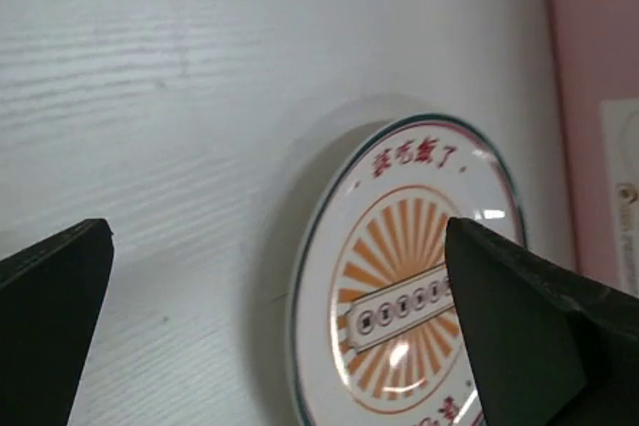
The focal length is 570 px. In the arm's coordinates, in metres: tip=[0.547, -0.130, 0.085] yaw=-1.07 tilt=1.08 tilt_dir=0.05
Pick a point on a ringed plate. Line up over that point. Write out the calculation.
Ringed plate: pixel (383, 384)
Going straight down, the gripper lands at: (168, 220)
Offset right in the image ≈ 0.115 m
Offset up in the image ≈ -0.086 m
Image right, in the arm's axes = (cos(yaw), sin(yaw)) = (cos(-1.07), sin(-1.07)) = (0.480, -0.877)
Image up, in the arm's axes = (-sin(yaw), cos(yaw)) = (0.877, 0.480)
Move = offset right * image right + offset up * image up = 0.115 * (0.480, -0.877) + (-0.086) * (0.877, 0.480) = (-0.020, -0.142) m
Target = tip + move = (0.547, -0.130) + (-0.020, -0.142) = (0.527, -0.272) m
Length of the move = sqrt((-0.020)^2 + (-0.142)^2) = 0.143 m
Lined up already (within 0.02 m)? 0.143 >= 0.02, so no
